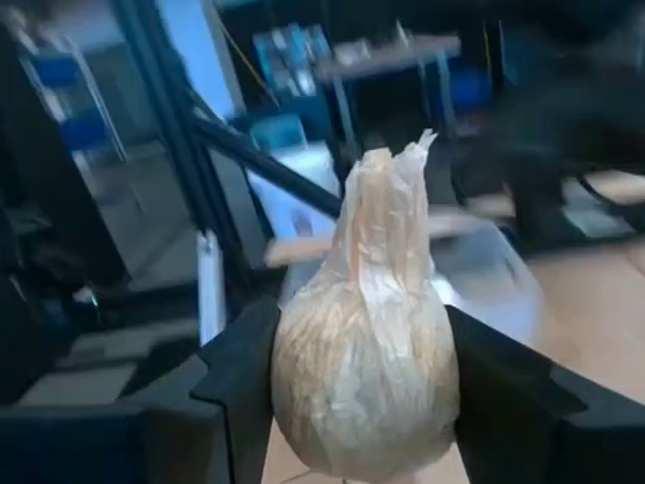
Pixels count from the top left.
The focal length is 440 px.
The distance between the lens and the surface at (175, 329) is 553 mm.
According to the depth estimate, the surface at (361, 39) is 2533 mm from the camera.
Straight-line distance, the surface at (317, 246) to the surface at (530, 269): 291 mm.
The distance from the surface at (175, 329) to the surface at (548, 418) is 544 mm.
